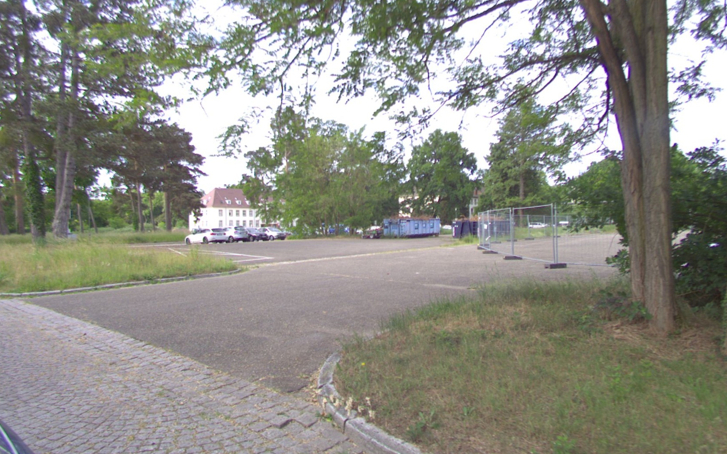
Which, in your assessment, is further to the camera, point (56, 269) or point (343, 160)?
point (343, 160)

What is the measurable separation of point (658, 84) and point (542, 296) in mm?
3543

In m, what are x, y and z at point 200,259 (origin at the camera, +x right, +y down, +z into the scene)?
(-5.61, 1.08, 15.02)

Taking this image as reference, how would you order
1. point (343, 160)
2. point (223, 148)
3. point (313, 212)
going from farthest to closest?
point (313, 212) > point (343, 160) > point (223, 148)

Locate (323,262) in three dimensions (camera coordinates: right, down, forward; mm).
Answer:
(-1667, 1460, 18348)

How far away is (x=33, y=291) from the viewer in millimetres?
10715

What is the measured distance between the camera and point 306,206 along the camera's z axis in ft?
133

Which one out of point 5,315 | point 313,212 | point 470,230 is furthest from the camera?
point 313,212

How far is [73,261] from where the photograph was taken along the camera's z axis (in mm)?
12633

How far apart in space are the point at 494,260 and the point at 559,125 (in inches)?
376

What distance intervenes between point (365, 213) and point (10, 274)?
29845 mm

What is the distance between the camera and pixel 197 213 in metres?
56.0

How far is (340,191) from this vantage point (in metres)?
38.2

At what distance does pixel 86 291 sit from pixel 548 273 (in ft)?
40.6

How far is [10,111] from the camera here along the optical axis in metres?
25.4

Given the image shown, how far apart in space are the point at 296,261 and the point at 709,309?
1628 cm

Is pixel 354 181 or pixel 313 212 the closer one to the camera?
pixel 354 181

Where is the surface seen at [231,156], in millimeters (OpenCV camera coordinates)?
(-1509, -780, 4979)

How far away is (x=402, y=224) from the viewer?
3921cm

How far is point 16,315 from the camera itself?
8.03 metres

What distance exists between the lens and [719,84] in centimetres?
621

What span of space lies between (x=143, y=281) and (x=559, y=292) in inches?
421

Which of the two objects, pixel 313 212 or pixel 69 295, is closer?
pixel 69 295
